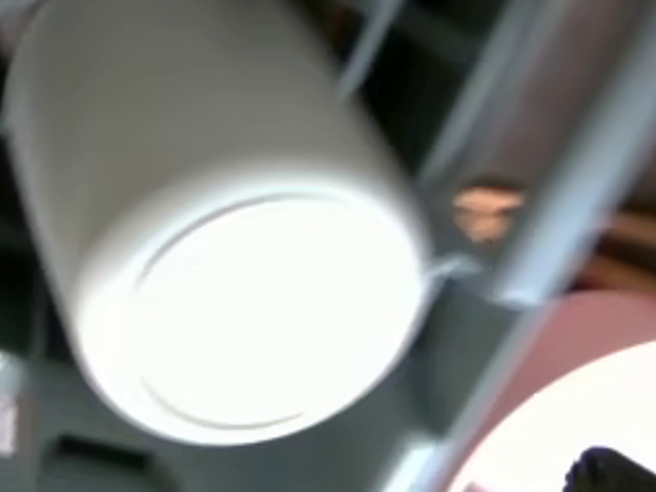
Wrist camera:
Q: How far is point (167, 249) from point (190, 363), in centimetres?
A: 2.1 centimetres.
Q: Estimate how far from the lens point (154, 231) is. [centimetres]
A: 11.9 centimetres.
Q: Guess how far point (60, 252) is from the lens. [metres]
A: 0.130 metres.
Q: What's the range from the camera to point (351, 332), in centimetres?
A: 13.8 centimetres.
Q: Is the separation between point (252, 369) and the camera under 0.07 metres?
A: No.
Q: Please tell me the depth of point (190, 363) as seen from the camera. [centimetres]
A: 13.0 centimetres.
